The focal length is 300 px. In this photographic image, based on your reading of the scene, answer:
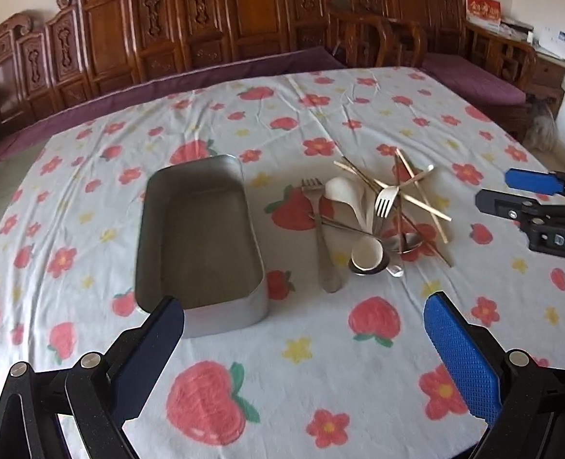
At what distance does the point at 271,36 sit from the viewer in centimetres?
113.0

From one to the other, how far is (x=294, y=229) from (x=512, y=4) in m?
2.200

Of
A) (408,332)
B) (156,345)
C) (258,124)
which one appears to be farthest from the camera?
(258,124)

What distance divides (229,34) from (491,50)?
1.285 m

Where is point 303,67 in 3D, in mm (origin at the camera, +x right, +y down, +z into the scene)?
(71, -621, 1022)

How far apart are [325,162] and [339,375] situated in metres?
0.300

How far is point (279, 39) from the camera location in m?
1.146

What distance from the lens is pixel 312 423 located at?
0.207 meters

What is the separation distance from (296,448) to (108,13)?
158.0 cm

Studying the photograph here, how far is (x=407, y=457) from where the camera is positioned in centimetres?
17.4

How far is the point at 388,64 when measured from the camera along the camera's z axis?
787mm

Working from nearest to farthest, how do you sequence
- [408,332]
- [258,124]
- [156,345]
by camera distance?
[156,345] < [408,332] < [258,124]

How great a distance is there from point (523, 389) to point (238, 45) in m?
1.407

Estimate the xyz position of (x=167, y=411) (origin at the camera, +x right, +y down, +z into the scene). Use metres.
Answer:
(-0.105, 0.163, 0.217)

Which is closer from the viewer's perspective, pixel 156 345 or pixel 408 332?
pixel 156 345

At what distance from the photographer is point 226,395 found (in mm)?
228

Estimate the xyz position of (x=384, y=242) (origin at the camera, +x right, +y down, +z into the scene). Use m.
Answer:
(0.115, 0.016, 0.323)

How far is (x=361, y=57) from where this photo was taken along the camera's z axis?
92.0cm

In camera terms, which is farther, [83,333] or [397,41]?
[397,41]

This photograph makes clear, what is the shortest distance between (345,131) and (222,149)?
21.2 centimetres

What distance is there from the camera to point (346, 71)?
27.53 inches

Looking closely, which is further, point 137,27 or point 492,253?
point 137,27

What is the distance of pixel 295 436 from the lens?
20.1 cm
